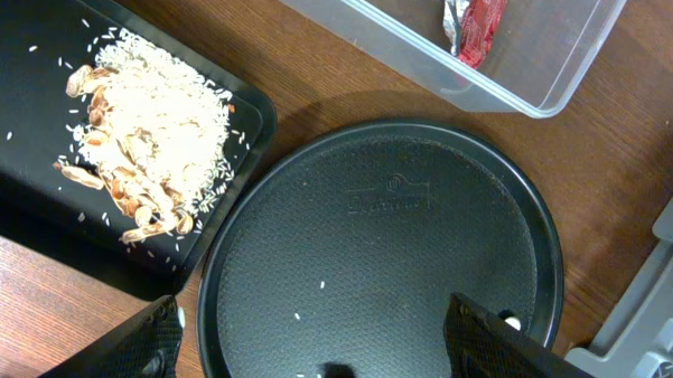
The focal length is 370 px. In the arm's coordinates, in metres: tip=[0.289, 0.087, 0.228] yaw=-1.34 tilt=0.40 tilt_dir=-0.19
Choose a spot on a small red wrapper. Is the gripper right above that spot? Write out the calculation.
Small red wrapper: pixel (485, 11)
Where the gripper would land: (269, 198)
Error right in the image ≈ 0.185 m
Error up in the image ≈ 0.166 m
Image right, in the arm's axes = (cos(yaw), sin(yaw)) = (cos(-1.34), sin(-1.34)) = (0.229, -0.973)
Image up, in the arm's axes = (-sin(yaw), cos(yaw)) = (0.973, 0.229)
Move = error right * image right + error up * image up = 0.185 * (0.229, -0.973) + 0.166 * (0.973, 0.229) = (0.204, -0.142) m
Goal = tip + move = (0.289, 0.087) + (0.204, -0.142) = (0.493, -0.055) m
Distance to move = sqrt(0.204^2 + (-0.142)^2) = 0.249 m
Lined up (within 0.02 m)? 0.249 >= 0.02, so no
